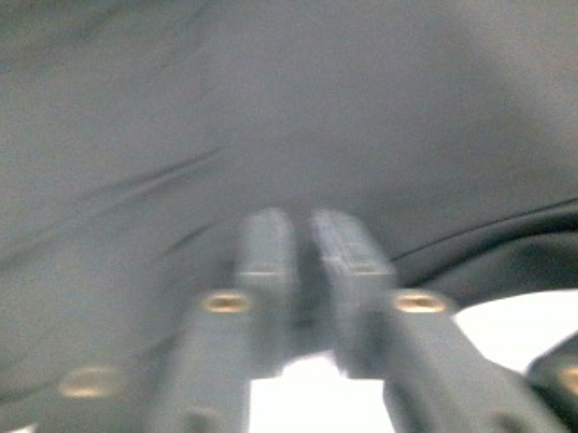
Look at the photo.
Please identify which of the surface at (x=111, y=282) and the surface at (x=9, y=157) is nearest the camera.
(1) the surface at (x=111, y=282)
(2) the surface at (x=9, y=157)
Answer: (1) the surface at (x=111, y=282)
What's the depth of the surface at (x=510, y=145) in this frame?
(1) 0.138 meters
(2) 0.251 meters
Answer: (1) 0.138 meters
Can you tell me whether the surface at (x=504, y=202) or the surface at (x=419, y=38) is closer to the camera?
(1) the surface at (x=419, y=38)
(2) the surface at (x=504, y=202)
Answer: (2) the surface at (x=504, y=202)
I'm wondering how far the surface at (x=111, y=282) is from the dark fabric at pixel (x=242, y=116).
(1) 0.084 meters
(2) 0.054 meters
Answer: (1) 0.084 meters
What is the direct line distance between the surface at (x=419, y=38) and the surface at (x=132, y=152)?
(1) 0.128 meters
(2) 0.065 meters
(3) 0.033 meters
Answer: (1) 0.128 meters
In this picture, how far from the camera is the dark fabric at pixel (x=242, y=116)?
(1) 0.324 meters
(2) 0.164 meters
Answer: (2) 0.164 meters
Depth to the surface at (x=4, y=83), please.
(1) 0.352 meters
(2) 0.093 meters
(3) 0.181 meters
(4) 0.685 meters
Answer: (3) 0.181 meters
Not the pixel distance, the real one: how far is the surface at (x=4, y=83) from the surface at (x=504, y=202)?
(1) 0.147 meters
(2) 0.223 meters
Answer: (2) 0.223 meters
